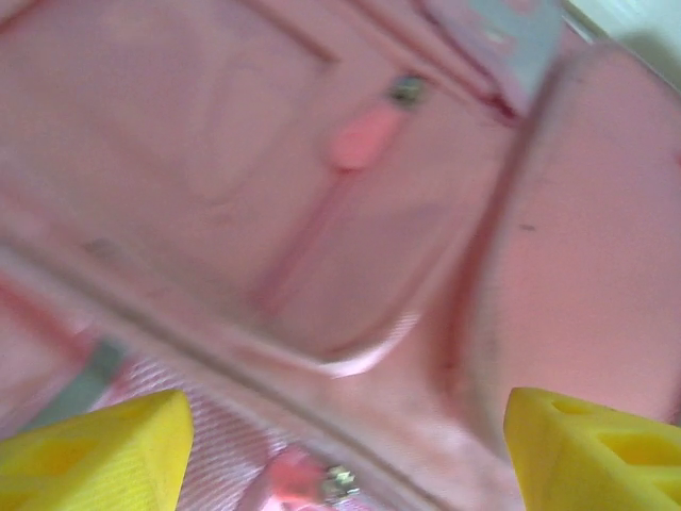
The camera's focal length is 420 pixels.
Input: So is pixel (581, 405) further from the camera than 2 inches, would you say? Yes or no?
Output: Yes
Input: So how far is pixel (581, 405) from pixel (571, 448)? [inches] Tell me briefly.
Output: A string stretched from pixel (581, 405) to pixel (571, 448) would measure 0.6 inches.
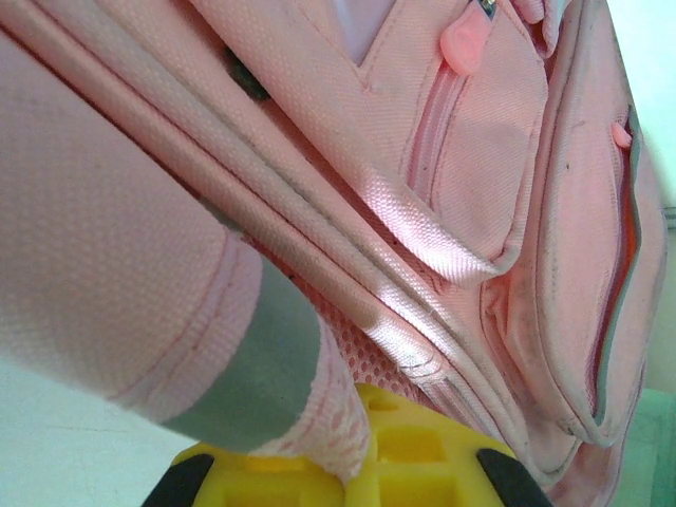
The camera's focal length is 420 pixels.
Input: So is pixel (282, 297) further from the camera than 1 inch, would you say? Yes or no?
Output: Yes
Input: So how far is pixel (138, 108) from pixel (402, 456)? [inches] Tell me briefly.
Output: A string stretched from pixel (138, 108) to pixel (402, 456) would measure 3.0 inches.
